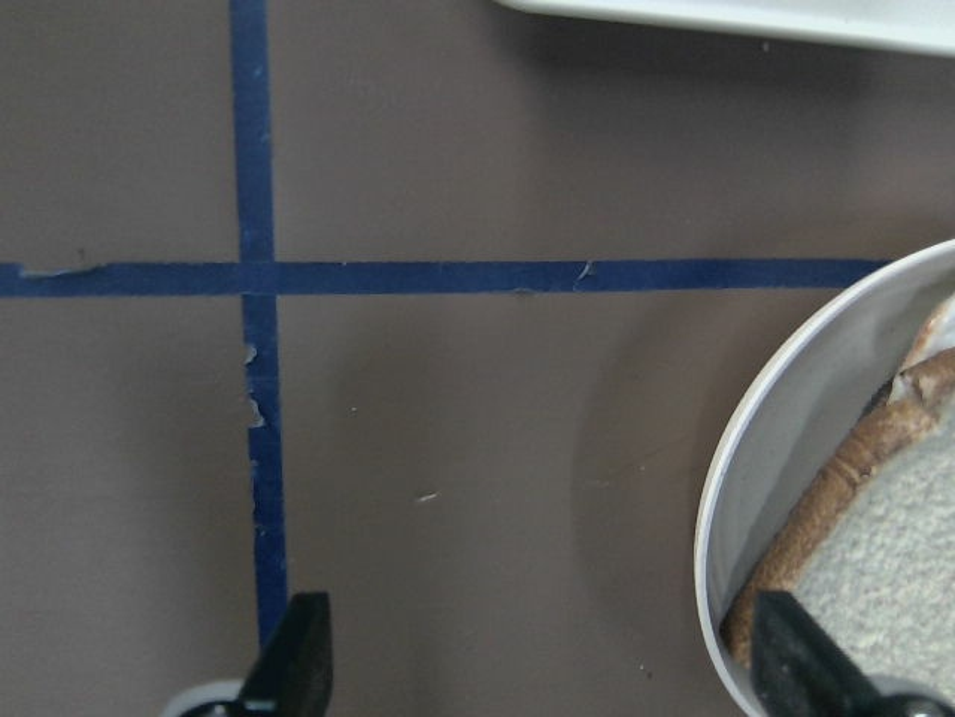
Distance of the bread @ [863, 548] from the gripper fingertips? About 0.136 m from the bread @ [863, 548].
